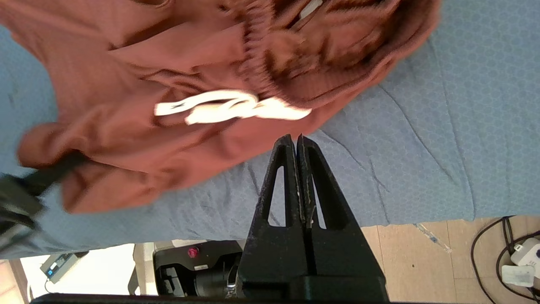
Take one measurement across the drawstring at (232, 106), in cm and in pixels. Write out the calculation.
Real size ≈ 2.7 cm
Edges: (232, 89), (233, 117)
Apparent size = √((233 − 232)² + (117 − 89)²) = 28 px
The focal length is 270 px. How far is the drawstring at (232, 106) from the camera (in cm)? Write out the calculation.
Depth = focal length × real size ÷ apparent size = 270 × 2.7 ÷ 28 = 26.0 cm
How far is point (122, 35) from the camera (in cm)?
25.4
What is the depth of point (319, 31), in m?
0.237
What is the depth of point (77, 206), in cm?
34.7
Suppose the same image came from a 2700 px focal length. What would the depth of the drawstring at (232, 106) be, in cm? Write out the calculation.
Depth = focal length × real size ÷ apparent size = 2700 × 2.7 ÷ 28 = 260.4 cm
